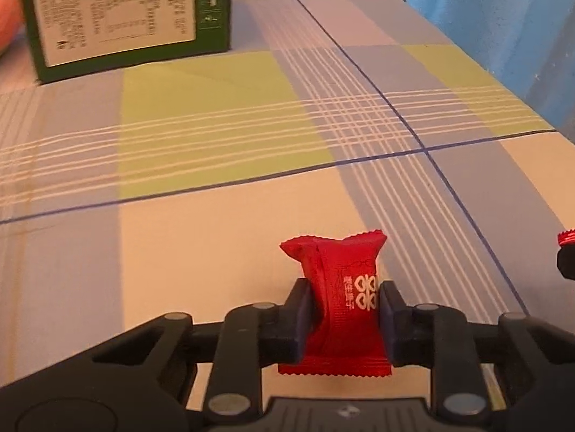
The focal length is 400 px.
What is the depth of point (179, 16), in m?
0.321
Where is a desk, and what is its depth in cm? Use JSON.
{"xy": [196, 151], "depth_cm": 26.5}
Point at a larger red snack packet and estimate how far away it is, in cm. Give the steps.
Location: (342, 297)
Opposite edges: (335, 239), (335, 375)
Size in pixels = 375 - 239 = 136 px
Real size: about 5.3 cm
Distance from the camera = focal length * real size / size in pixels = 400 * 5.3 / 136 = 15.6 cm
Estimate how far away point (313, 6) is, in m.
0.489
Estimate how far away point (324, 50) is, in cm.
39.5
